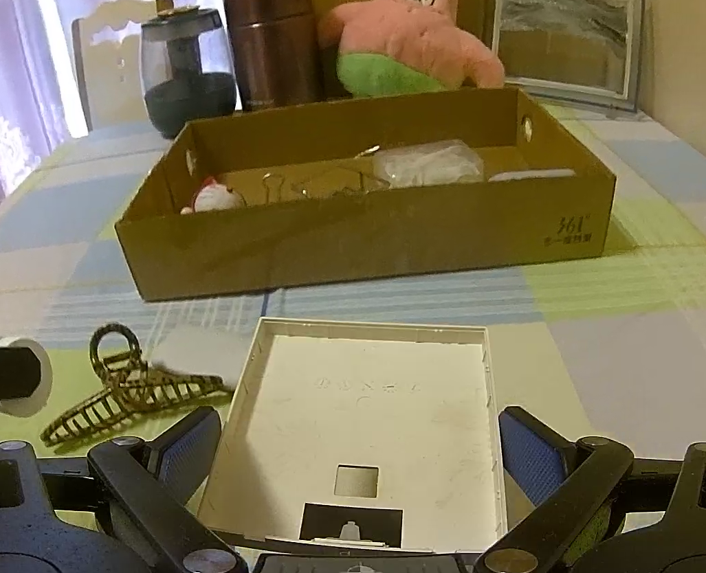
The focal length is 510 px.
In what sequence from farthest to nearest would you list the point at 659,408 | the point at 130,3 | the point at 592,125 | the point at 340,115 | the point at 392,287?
the point at 130,3
the point at 592,125
the point at 340,115
the point at 392,287
the point at 659,408

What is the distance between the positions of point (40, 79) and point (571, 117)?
5.180 feet

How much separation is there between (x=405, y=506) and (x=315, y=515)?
23mm

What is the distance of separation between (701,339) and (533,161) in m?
0.250

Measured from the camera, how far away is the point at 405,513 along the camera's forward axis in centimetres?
12.1

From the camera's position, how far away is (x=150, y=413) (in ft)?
0.869

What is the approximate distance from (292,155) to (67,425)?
0.347m

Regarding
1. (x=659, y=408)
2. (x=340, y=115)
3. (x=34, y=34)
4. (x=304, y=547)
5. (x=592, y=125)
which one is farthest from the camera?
(x=34, y=34)

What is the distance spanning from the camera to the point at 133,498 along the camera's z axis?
2.76 inches

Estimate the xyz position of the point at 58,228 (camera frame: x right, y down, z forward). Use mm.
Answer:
(-297, -59, 457)

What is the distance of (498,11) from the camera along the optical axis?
599mm

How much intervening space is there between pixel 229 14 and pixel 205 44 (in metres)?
0.071

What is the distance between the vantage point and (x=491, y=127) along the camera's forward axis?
0.493 meters

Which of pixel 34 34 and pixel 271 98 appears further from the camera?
pixel 34 34

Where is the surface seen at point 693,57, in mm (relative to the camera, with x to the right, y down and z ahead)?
(393, -267, 457)

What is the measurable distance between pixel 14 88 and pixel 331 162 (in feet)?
4.986

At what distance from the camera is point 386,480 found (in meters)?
0.130

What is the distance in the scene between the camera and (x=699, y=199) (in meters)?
0.398

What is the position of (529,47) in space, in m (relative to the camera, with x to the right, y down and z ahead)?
(0.232, -0.317, 0.599)

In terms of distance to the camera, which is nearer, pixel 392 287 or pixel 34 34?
pixel 392 287

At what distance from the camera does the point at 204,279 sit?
0.339 meters

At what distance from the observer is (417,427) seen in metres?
0.143
